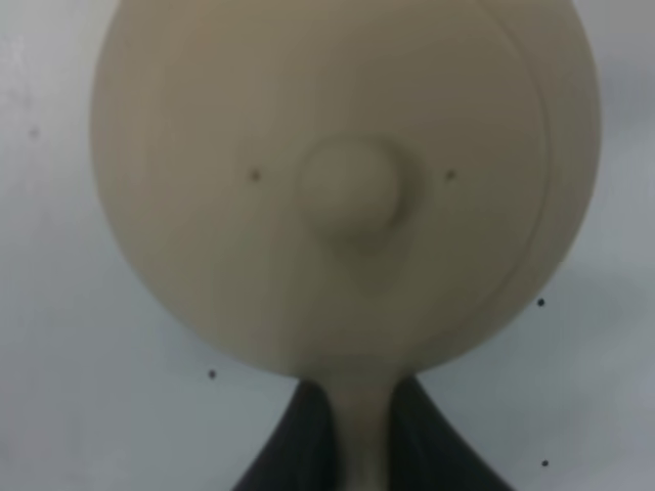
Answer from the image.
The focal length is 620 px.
Q1. what is distance of the spot at pixel (303,454) to the camera
(in millimetres)
A1. About 88 millimeters.

Q2. what is distance of the spot at pixel (54,429) to the camera
(in millimetres)
A2. About 223 millimeters.

Q3. what is distance of the spot at pixel (607,31) to the camera
(in millimetres)
A3. About 231 millimeters.

Q4. what is distance of the spot at pixel (34,341) to the camera
(in millimetres)
A4. About 215 millimeters.

Q5. what is distance of the spot at pixel (139,366) to the camera
(in millimetres)
A5. About 224 millimeters.

Q6. what is distance of the spot at pixel (6,434) to the camera
(in millimetres)
A6. About 220 millimeters.

Q7. the camera and the spot at pixel (19,159) more than 400 millimeters apart? True or false?
A7. False.

Q8. How far is the spot at pixel (6,434) from the spot at pixel (34,341) in millimetres?
A8. About 36 millimeters.

